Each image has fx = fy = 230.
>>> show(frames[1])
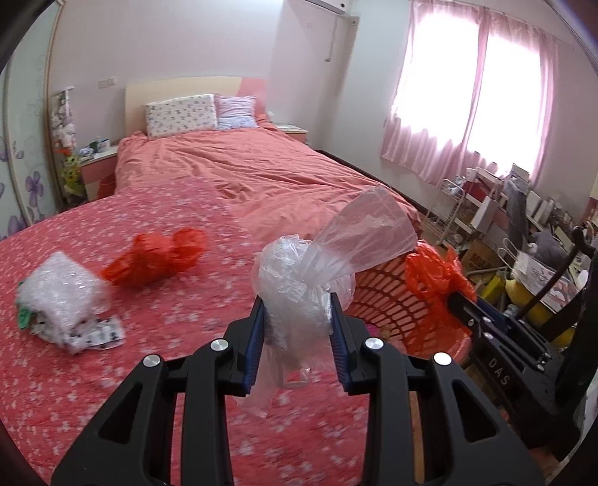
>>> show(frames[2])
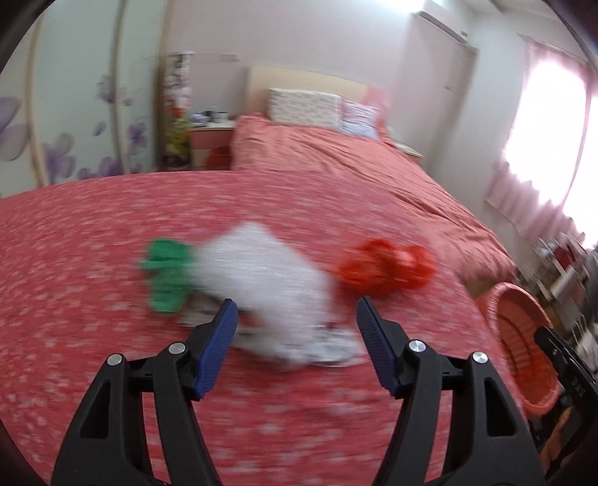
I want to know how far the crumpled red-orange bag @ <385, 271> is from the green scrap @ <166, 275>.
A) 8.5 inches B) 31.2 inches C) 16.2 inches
A)
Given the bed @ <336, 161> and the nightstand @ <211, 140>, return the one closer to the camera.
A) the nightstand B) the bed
B)
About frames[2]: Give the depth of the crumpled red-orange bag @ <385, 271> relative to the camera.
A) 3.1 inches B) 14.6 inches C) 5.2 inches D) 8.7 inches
D)
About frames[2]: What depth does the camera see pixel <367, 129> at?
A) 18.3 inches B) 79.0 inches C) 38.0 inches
B)
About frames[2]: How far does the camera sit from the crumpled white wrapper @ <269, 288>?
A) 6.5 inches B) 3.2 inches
A)
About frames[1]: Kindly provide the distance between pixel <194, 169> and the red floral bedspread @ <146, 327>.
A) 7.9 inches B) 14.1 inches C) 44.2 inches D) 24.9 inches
C)
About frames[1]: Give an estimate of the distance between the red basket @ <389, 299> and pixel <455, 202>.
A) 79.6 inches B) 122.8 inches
A)
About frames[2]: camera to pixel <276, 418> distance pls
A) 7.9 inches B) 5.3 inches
B)
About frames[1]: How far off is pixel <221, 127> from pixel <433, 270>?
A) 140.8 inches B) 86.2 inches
B)
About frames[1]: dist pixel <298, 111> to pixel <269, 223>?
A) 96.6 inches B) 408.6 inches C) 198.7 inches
A)
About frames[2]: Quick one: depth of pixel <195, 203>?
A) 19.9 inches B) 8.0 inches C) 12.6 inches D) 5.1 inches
C)
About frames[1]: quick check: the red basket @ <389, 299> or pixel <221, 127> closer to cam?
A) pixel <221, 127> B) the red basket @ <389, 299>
B)
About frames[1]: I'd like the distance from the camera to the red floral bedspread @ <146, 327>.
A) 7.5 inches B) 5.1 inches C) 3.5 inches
A)
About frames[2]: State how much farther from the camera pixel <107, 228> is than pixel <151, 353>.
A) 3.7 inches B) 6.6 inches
A)
